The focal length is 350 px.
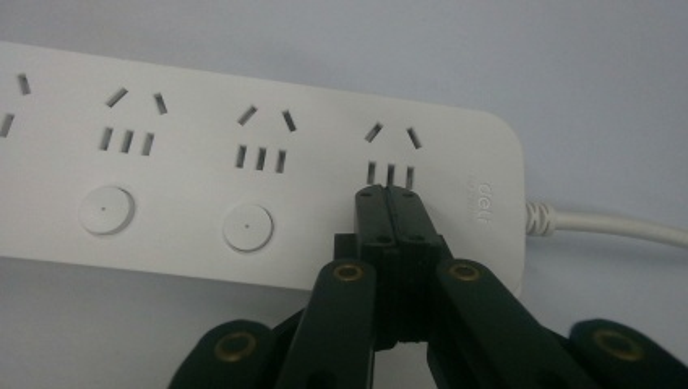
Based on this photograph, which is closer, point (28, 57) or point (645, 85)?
point (28, 57)

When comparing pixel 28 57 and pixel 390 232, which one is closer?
pixel 390 232

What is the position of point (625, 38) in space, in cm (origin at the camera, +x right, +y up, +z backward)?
(14.2, 7.9, -17.7)

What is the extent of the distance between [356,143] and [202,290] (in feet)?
0.26

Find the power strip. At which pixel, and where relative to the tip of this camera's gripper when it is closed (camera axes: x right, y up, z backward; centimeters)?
(203, 98), offset (-5.4, 3.8, -0.2)

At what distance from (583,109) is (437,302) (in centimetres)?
14.8

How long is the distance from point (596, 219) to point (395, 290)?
106 millimetres

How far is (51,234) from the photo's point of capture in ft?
0.33

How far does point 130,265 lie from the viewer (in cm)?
10.1

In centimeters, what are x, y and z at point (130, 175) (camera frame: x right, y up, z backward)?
(-6.5, 0.6, -10.7)

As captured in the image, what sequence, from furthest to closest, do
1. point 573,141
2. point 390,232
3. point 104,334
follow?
point 573,141 > point 104,334 > point 390,232

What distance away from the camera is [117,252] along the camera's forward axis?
0.10 metres

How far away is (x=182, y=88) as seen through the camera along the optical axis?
0.11 meters

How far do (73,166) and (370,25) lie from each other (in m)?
0.13

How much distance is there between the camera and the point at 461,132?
119 mm

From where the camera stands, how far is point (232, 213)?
10.6 centimetres

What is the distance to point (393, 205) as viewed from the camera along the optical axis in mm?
86

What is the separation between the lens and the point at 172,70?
0.12 m
